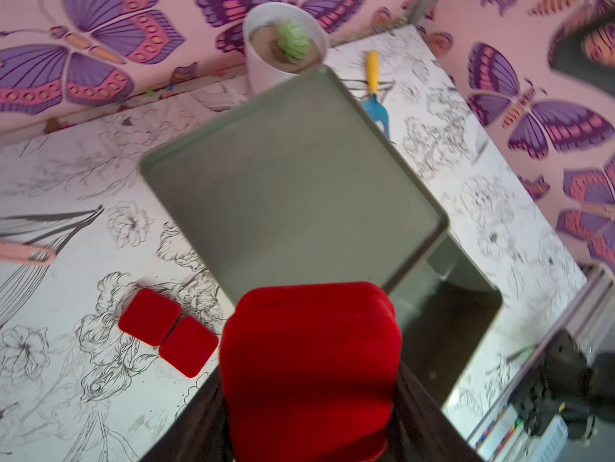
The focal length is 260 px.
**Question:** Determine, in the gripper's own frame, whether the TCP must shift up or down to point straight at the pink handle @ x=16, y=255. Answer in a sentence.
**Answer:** To aim directly at the pink handle @ x=16, y=255, the end effector must shift, in its own frame, down.

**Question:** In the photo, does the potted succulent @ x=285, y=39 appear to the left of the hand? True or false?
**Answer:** True

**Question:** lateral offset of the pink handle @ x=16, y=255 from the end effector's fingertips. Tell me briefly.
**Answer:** Close to 371 mm to the left.

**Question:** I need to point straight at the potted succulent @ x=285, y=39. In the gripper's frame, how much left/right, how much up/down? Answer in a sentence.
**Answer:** Shift 41 mm to the left and 146 mm up.

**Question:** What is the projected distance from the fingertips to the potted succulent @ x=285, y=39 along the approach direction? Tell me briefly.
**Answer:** Roughly 398 mm ahead of the tips.

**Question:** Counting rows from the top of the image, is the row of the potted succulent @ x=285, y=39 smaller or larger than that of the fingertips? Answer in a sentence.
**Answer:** The row number is smaller for the potted succulent @ x=285, y=39.

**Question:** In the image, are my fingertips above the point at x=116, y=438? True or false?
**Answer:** True.

